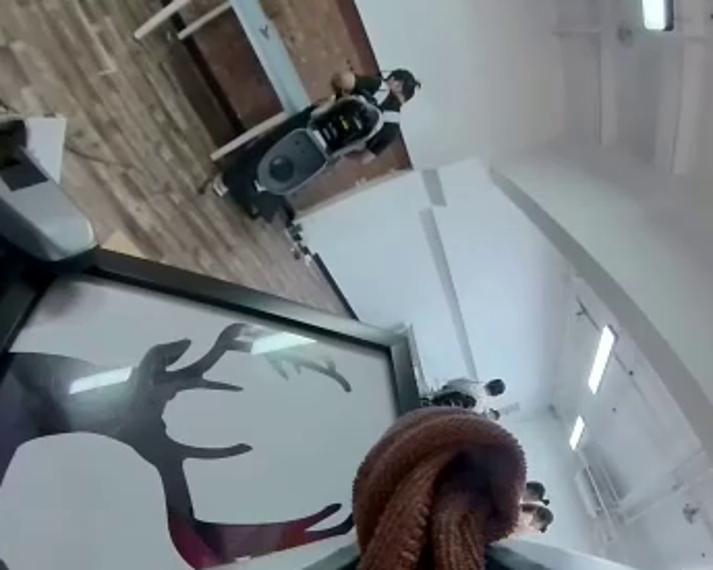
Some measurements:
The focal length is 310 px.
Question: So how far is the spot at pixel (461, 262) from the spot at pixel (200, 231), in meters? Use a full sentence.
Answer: Measured point to point, the spot at pixel (461, 262) and the spot at pixel (200, 231) are 3.21m apart.

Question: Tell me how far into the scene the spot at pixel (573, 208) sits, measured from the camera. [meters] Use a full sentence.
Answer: In this image, the depth of the spot at pixel (573, 208) is roughly 2.07m.

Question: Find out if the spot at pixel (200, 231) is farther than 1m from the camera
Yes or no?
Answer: yes

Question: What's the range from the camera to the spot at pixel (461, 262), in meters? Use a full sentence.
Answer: From where the picture was taken, the spot at pixel (461, 262) is about 4.24m away.

